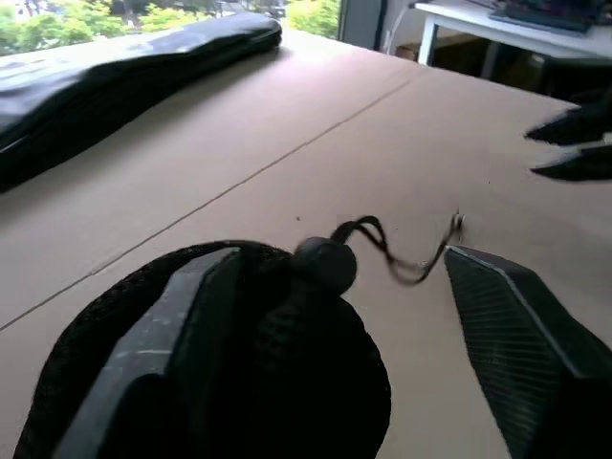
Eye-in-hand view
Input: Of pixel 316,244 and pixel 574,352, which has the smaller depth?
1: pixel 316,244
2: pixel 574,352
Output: 2
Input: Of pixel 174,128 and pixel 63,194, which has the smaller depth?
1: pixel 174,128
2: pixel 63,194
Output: 2
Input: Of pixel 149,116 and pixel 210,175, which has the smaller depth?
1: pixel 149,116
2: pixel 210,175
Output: 2
